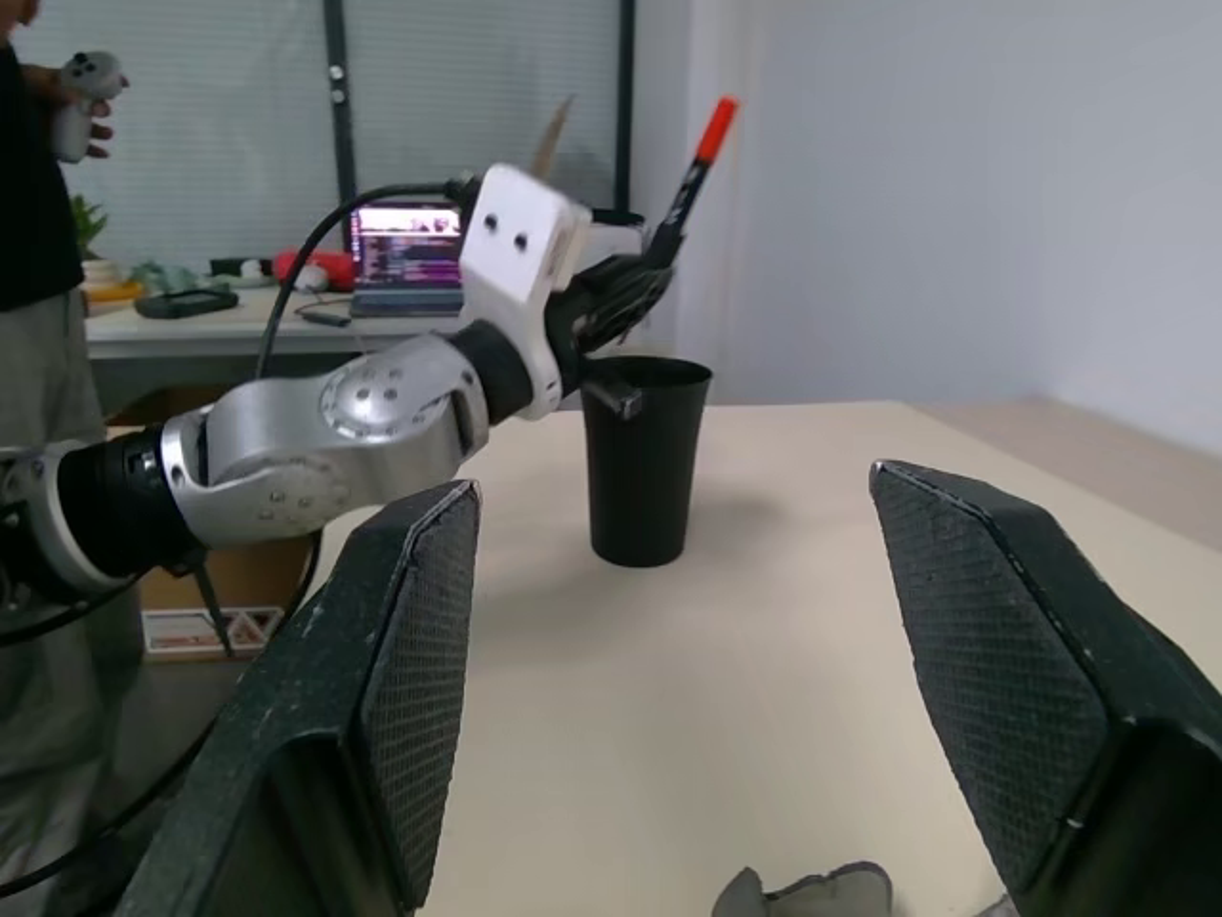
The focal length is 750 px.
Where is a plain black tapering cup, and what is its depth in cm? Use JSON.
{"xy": [646, 467], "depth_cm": 41.9}
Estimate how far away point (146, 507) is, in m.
0.302
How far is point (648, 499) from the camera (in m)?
0.430
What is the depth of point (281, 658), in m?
0.062
